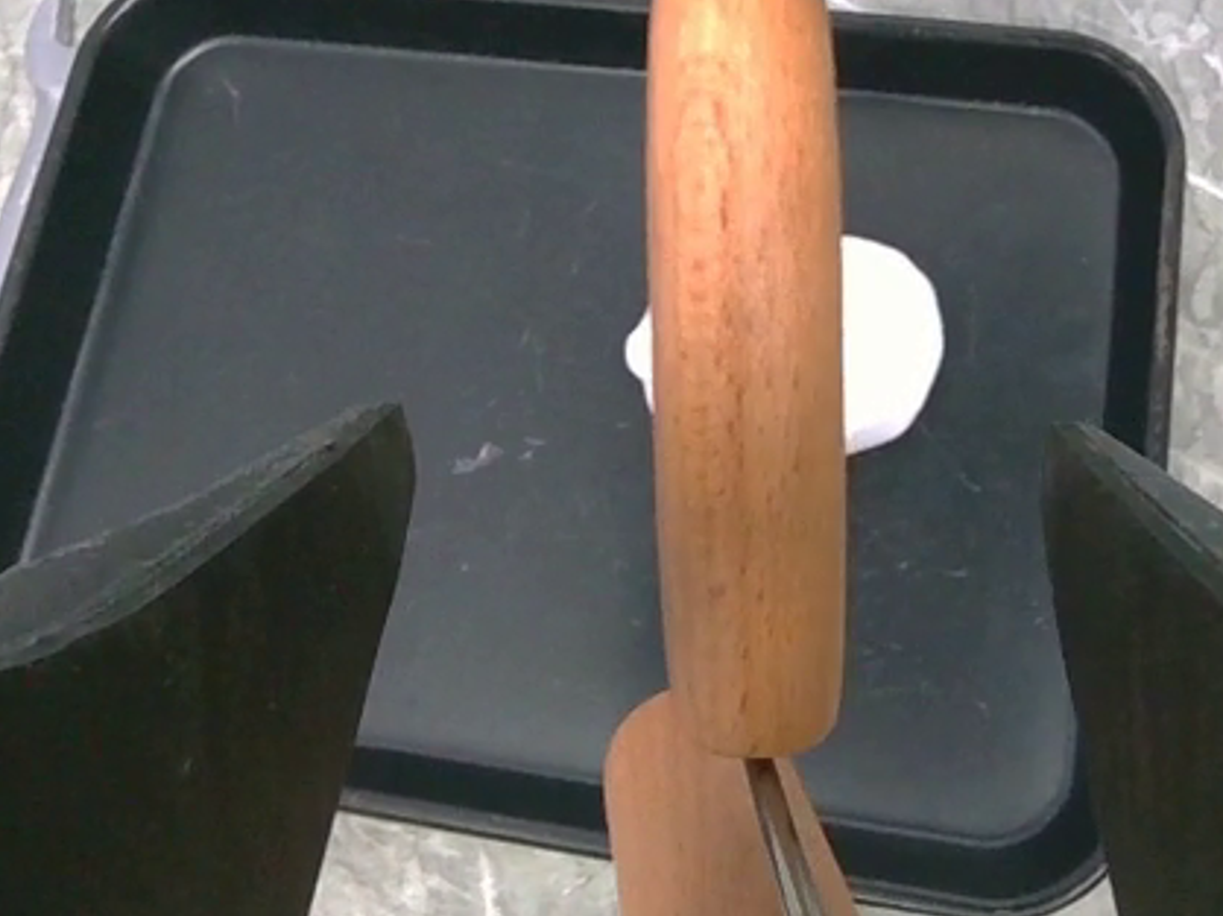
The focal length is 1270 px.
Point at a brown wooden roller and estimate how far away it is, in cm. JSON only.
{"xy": [741, 141], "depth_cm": 13.9}
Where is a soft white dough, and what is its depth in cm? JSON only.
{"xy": [887, 297], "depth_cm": 36.5}
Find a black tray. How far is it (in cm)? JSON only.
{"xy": [337, 215], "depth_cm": 40.1}
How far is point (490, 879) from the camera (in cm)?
34.2
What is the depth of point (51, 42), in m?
0.421
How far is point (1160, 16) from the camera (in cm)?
39.3
